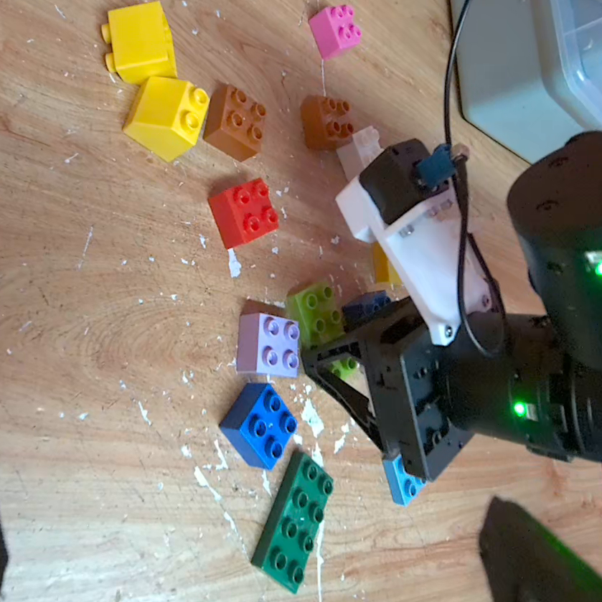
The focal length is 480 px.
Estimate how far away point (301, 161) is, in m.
0.357
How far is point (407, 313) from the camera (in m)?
0.260
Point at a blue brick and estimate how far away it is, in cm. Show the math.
Pixel: (257, 424)
Edges: (232, 406), (288, 443)
Size in the image = √((288 − 232)² + (443 − 406)²) = 67 px
Actual size ≈ 3.9 cm
Distance from the camera = focal length × actual size / size in the image = 480 × 3.9 / 67 = 27.9 cm
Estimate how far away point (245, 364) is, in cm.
28.2
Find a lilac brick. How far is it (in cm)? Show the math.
Pixel: (266, 349)
Edges: (238, 342), (298, 347)
Size in the image = √((298 − 238)² + (347 − 342)²) = 60 px
Actual size ≈ 3.8 cm
Distance from the camera = focal length × actual size / size in the image = 480 × 3.8 / 60 = 30.4 cm
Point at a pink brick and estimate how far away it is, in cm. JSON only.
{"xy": [334, 24], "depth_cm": 38.2}
